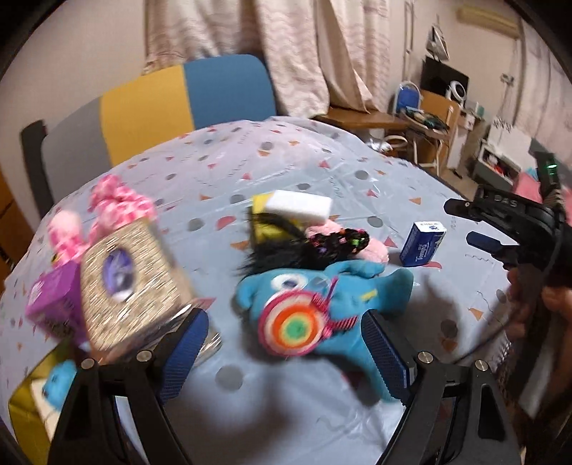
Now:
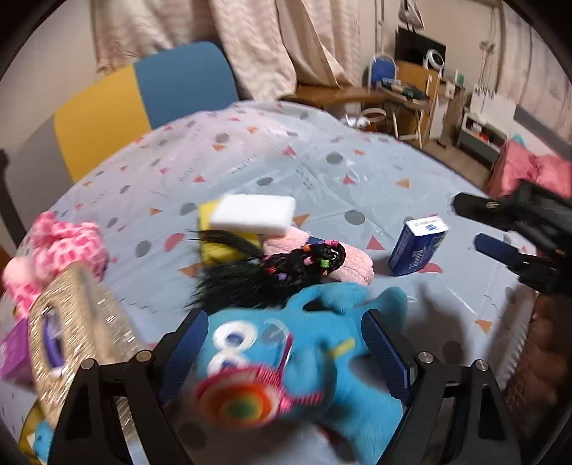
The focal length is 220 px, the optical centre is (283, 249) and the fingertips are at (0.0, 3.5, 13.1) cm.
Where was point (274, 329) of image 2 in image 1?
[319, 279]
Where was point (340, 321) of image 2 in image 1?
[365, 282]
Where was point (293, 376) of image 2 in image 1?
[335, 306]
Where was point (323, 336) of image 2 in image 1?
[354, 287]
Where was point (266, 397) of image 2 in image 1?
[315, 320]
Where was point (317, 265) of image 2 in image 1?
[349, 244]
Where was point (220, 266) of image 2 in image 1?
[270, 242]
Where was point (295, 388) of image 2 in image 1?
[336, 315]
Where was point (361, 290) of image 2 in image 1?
[379, 265]
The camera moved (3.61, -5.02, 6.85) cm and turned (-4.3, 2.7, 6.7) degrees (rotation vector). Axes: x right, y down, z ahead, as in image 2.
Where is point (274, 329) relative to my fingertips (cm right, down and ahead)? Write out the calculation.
Same point in image 1: (319, 279)
Lens distortion: small
With the camera's turn undone = (319, 279) rotated by (4.3, -2.7, -6.7) degrees = (310, 258)
Disparity in y = 258 - 329 = -71 px
Pixels from centre = 258 - 249 = 9 px
Depth = (focal length * move down - pixels from centre * move ahead) / disparity = (220 * (-5.02) - 9 * 6.85) / (-71) = (-1104.4 - 61.65) / (-71) = -1166.05 / (-71) = 16.4 cm
Right of the camera ~ -0.7 cm
Down from the camera ~ 6.2 cm
Offset = (right, down, depth) - fingertips = (-0.7, 6.2, 16.4) - (0.0, 3.5, 13.1) = (-0.7, 2.7, 3.3) cm
Between the fingers? no
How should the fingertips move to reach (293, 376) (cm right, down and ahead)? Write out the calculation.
Same point in image 1: (335, 306)
Lens distortion: too large to triangulate
Depth by eye ~ 12.4 cm
Right of the camera ~ 0.6 cm
Down from the camera ~ 8.1 cm
Offset = (right, down, depth) - fingertips = (0.6, 8.1, 12.4) - (0.0, 3.5, 13.1) = (0.6, 4.6, -0.7) cm
Between the fingers? no
